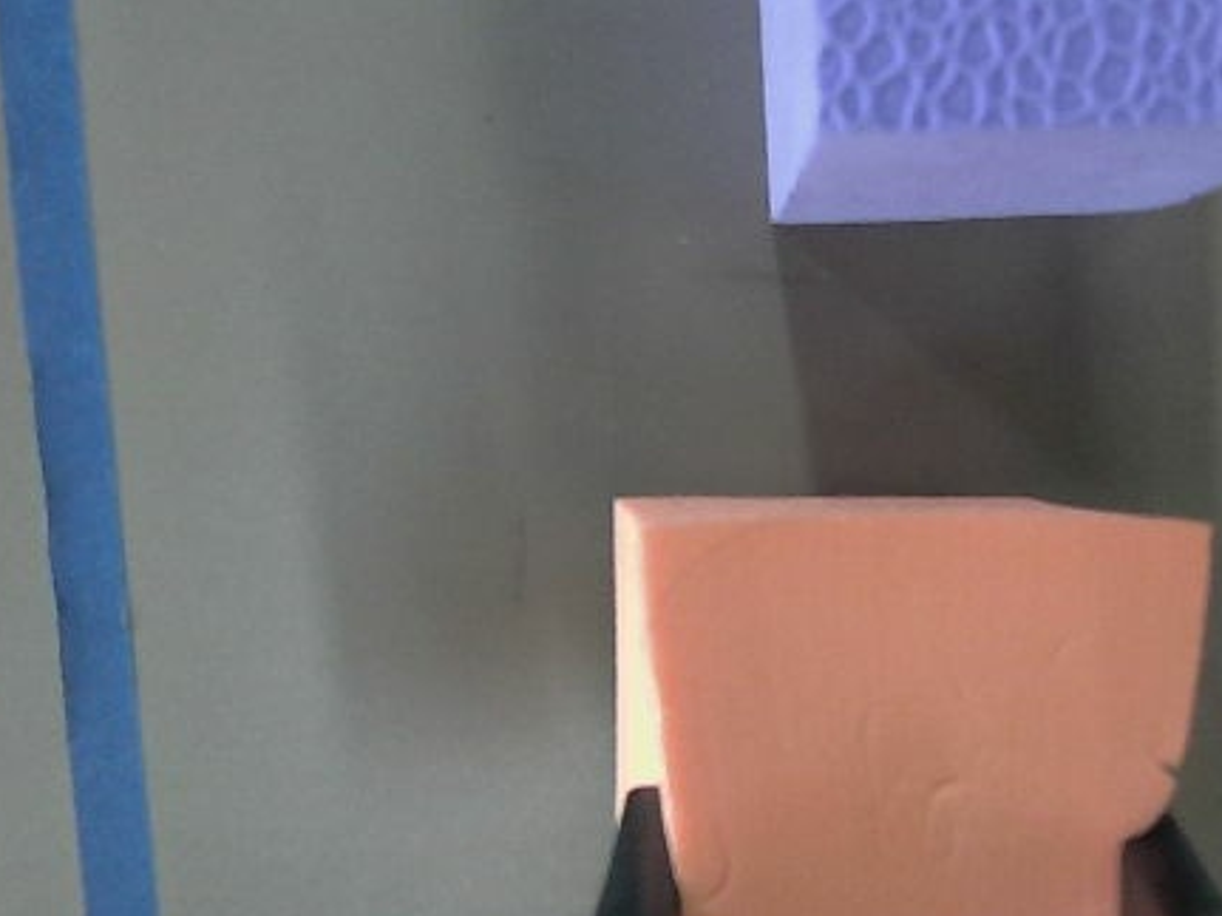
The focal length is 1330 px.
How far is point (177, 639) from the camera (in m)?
0.188
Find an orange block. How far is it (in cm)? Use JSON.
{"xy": [905, 716], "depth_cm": 13.4}
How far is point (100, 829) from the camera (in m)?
0.190
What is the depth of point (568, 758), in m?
0.197
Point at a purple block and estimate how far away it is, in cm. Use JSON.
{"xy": [1007, 35], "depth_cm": 12.9}
